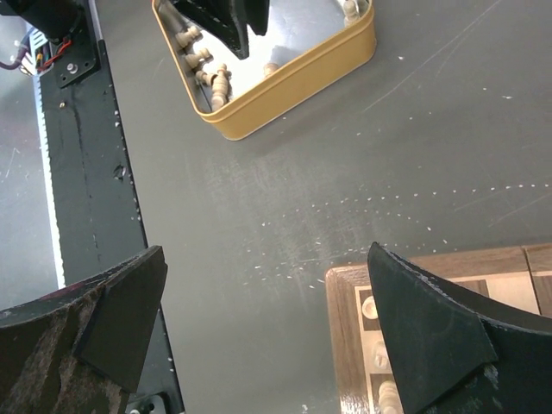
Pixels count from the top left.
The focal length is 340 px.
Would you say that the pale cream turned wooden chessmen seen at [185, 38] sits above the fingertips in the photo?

Yes.

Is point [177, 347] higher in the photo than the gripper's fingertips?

No.

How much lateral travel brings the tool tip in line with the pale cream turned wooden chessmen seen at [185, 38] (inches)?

4.0 inches to the left.

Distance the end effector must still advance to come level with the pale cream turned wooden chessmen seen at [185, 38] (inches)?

Roughly 12.9 inches.

